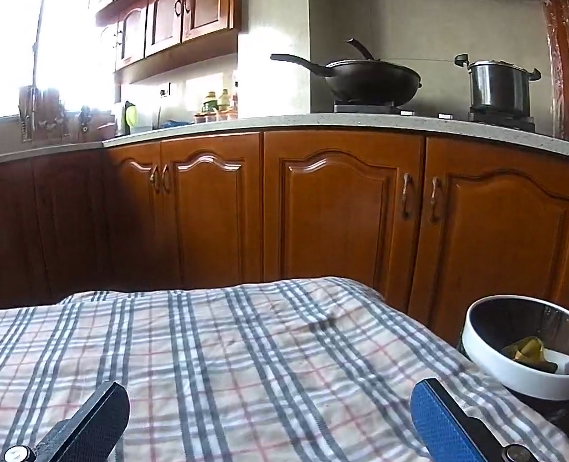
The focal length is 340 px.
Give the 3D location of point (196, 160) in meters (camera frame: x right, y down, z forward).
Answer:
(-0.295, -0.244, 1.123)

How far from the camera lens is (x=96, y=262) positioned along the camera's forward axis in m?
1.441

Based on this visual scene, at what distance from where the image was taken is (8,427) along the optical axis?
7.04 inches

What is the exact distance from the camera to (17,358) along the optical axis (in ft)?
0.909

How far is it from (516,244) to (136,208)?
135.0 centimetres

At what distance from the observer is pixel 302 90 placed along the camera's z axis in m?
1.201

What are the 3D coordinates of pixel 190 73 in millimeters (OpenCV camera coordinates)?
(-527, -936, 1794)

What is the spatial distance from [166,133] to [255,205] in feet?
1.511

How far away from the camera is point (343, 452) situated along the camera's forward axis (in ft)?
0.660

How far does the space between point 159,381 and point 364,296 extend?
27.9 cm

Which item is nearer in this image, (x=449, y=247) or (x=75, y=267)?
(x=449, y=247)

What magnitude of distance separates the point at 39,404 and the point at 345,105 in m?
1.071

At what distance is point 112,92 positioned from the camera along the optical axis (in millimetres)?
2072

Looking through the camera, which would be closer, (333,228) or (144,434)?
(144,434)

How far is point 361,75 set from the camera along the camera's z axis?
37.44 inches

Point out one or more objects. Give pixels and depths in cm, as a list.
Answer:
- plaid tablecloth [257,353]: 33.1 cm
- wok [368,73]: 94.2 cm
- yellowish wrapper [528,348]: 26.5 cm
- pot [501,84]: 78.4 cm

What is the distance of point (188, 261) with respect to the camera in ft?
4.072
